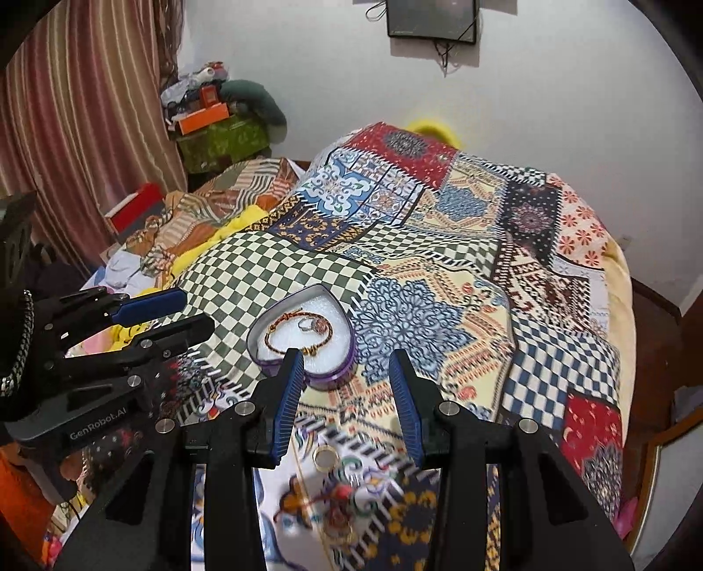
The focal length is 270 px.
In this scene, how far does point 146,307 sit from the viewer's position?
0.476 feet

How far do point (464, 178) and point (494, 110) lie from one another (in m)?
0.77

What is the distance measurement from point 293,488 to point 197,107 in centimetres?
166.5

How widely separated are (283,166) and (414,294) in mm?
849

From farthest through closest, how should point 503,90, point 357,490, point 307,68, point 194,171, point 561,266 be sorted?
point 194,171 → point 307,68 → point 503,90 → point 561,266 → point 357,490

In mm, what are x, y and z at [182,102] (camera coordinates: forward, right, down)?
(1133, -959, -1133)

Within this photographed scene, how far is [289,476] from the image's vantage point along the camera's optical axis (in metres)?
0.16

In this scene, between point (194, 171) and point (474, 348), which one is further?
point (194, 171)

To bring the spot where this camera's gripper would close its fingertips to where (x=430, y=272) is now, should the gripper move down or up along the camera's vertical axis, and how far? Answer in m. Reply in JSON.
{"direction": "up", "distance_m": 0.058}

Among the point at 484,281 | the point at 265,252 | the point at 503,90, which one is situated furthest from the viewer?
the point at 503,90

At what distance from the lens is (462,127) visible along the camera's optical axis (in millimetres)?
1034

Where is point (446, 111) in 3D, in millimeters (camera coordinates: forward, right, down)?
(1012, 496, -850)

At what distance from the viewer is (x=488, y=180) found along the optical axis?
53.9 centimetres

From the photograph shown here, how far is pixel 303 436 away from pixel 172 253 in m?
0.69

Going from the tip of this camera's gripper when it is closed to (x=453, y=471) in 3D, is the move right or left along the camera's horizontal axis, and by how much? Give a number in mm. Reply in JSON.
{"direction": "right", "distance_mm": 27}

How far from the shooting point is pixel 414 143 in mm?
592

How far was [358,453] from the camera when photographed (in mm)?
172

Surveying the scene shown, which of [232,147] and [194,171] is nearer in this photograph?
[232,147]

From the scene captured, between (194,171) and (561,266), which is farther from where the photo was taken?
(194,171)

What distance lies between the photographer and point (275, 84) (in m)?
1.25

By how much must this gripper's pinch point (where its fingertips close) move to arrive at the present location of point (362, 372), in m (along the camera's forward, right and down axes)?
(0.112, 0.018, 0.038)

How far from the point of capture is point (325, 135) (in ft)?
4.62

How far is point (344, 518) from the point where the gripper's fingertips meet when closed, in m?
0.12

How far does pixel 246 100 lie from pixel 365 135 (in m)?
1.08

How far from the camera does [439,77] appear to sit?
89.5 cm

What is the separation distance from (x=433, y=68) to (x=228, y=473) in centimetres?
141.2

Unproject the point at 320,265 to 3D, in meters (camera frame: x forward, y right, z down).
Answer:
(0.321, -0.025, -0.031)
